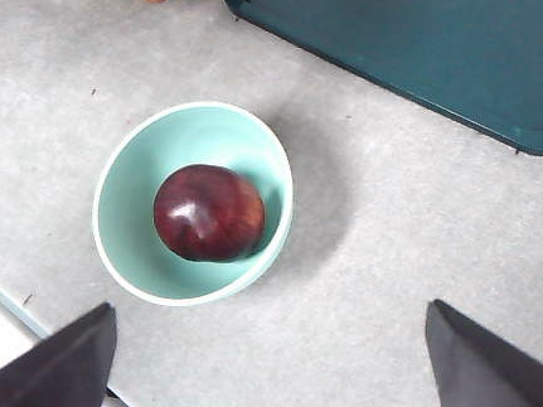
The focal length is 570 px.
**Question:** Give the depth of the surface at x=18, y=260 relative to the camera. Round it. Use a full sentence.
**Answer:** The depth of the surface at x=18, y=260 is 40 centimetres.

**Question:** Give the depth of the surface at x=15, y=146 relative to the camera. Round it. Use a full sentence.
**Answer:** The depth of the surface at x=15, y=146 is 43 centimetres.

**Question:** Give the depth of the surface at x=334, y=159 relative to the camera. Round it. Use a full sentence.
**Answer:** The depth of the surface at x=334, y=159 is 36 centimetres.

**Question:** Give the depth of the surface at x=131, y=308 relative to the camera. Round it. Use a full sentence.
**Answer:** The depth of the surface at x=131, y=308 is 37 centimetres.

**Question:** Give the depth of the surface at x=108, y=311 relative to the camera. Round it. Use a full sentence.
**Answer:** The depth of the surface at x=108, y=311 is 12 centimetres.

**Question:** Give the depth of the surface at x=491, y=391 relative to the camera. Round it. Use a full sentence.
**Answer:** The depth of the surface at x=491, y=391 is 9 centimetres.

